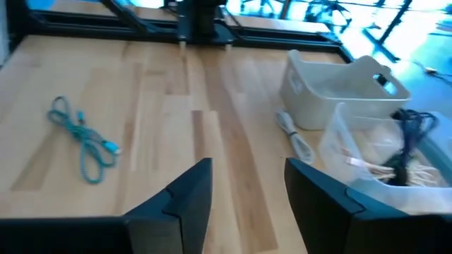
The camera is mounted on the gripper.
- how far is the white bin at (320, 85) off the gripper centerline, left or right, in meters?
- right 0.183 m
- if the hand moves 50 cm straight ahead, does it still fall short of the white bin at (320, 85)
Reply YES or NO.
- NO
